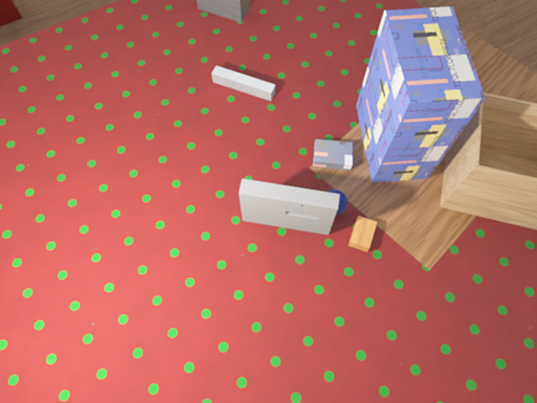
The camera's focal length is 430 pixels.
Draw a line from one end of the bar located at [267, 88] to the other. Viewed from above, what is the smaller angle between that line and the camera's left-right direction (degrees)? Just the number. 22
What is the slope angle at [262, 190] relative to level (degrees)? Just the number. 0
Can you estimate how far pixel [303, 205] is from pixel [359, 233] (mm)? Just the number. 125
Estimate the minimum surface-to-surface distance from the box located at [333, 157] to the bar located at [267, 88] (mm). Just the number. 126
